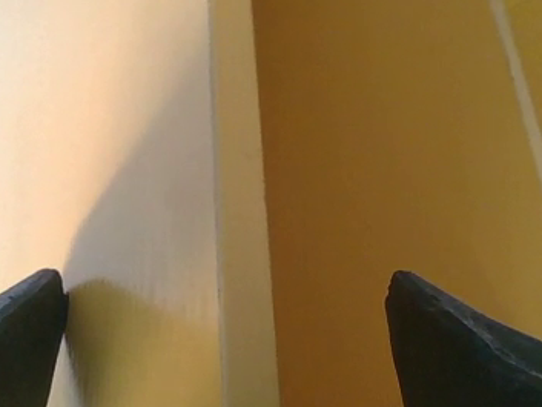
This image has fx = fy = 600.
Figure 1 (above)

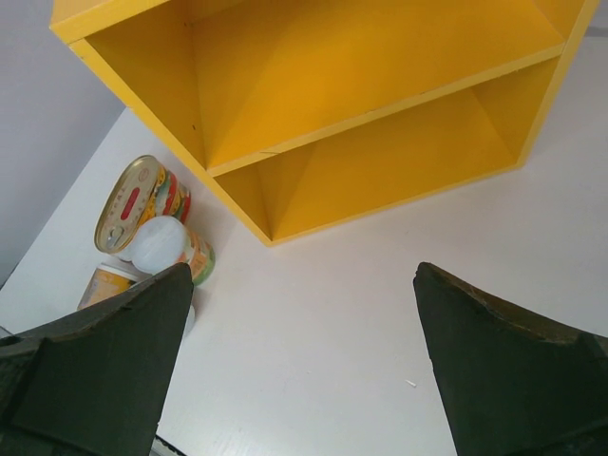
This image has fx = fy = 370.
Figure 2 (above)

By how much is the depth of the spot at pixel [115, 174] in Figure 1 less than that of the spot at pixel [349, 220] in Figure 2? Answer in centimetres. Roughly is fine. 35 cm
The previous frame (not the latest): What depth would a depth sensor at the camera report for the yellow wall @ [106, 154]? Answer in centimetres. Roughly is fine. around 15 cm
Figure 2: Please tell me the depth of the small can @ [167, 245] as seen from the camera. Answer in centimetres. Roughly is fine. around 45 cm
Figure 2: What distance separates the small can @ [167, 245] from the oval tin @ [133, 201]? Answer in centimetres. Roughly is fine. around 10 cm
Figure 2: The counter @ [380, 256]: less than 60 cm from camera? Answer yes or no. yes
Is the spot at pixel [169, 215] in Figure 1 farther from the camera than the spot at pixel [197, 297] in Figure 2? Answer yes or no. no
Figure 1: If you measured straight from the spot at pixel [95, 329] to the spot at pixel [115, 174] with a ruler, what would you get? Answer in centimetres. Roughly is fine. around 4 cm
